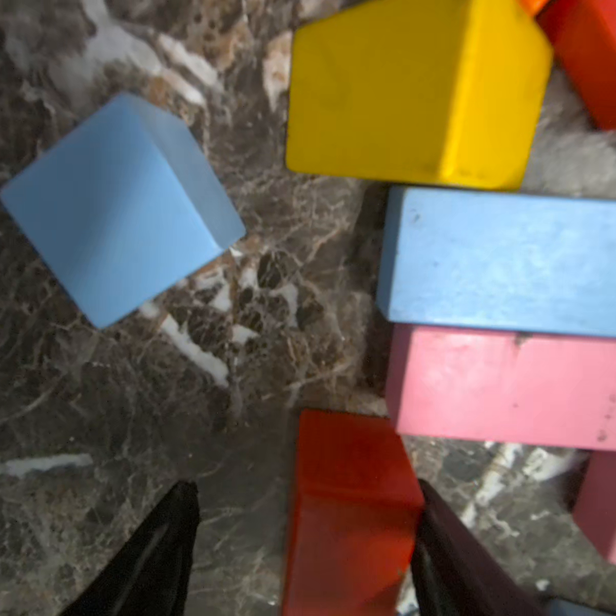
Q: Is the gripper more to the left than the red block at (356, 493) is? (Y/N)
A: Y
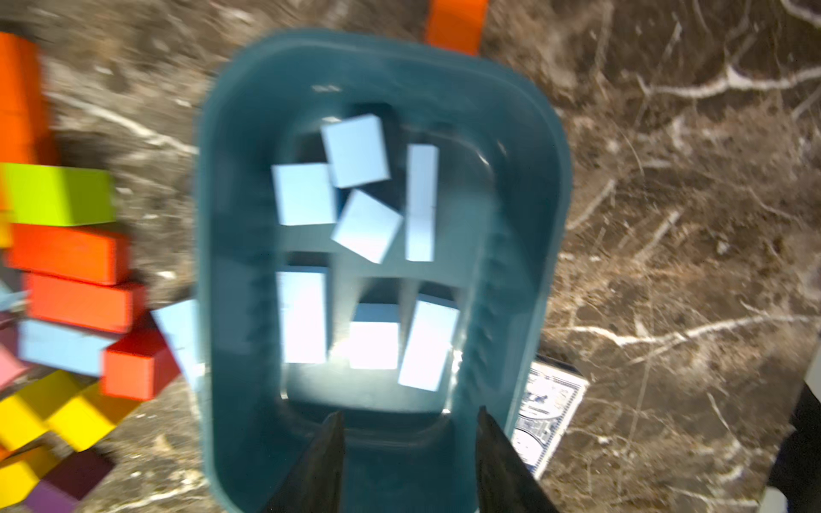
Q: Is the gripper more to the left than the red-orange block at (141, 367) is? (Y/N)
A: N
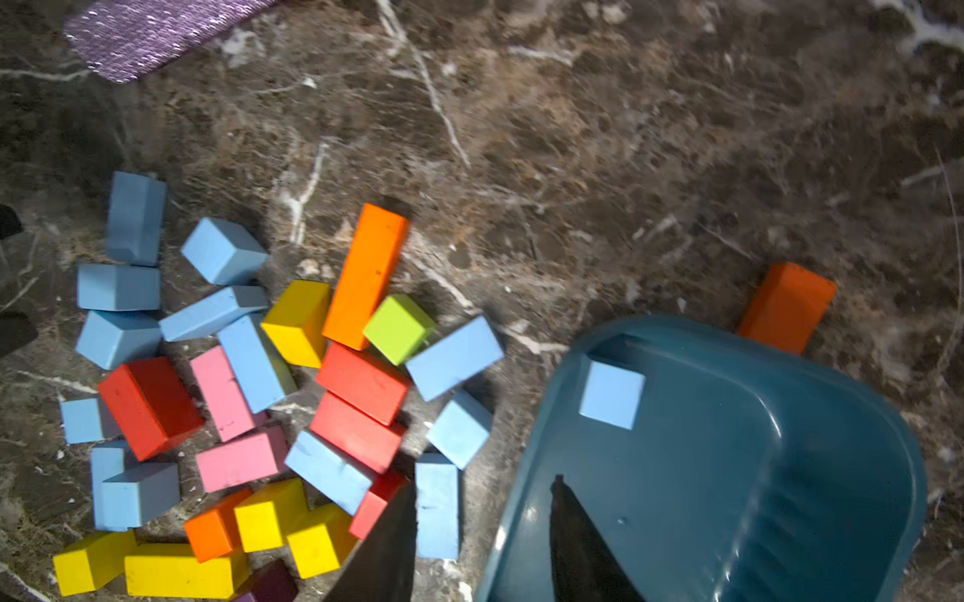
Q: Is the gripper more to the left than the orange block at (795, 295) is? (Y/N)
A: Y
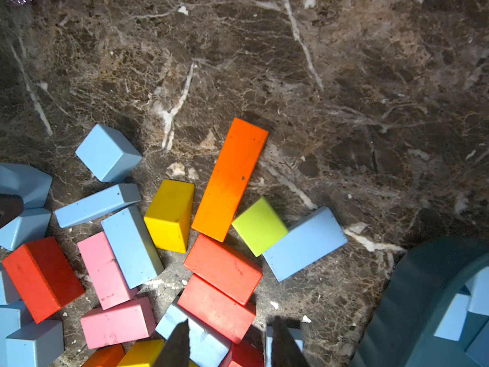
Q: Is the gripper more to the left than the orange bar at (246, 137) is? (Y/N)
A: Y
